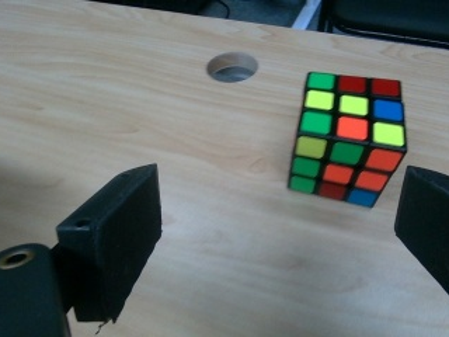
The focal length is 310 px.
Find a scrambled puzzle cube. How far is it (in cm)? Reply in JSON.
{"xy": [350, 149], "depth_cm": 15.6}
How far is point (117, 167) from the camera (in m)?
0.222
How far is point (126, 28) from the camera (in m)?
0.346
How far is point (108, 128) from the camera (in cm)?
24.8
